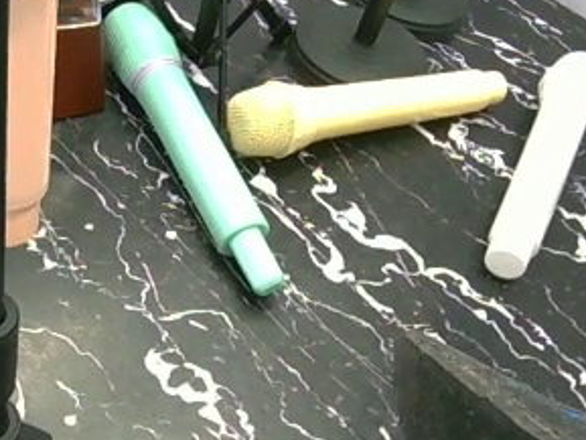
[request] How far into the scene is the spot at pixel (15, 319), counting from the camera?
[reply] Approx. 22 cm.
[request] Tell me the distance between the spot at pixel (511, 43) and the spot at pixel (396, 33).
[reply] Approx. 13 cm.
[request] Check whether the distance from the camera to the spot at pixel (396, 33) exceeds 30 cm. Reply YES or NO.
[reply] YES.
